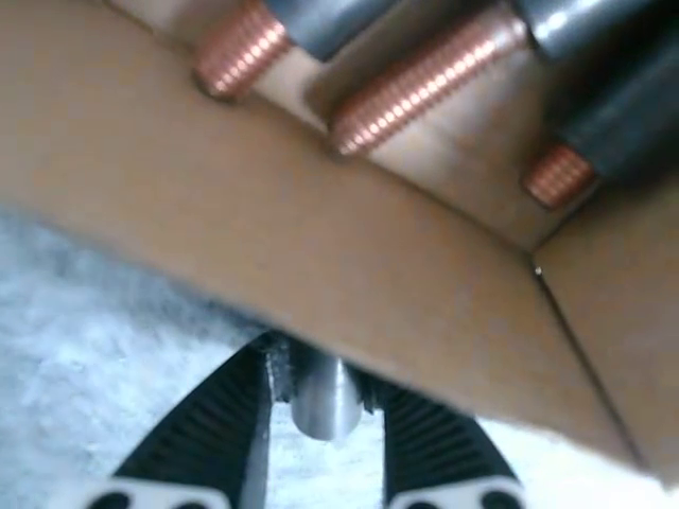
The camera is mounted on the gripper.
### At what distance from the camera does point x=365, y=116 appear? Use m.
0.08 meters

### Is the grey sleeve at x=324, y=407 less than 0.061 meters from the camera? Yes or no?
no

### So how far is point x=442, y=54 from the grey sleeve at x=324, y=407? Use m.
0.08 meters

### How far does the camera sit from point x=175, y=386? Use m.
0.12 meters

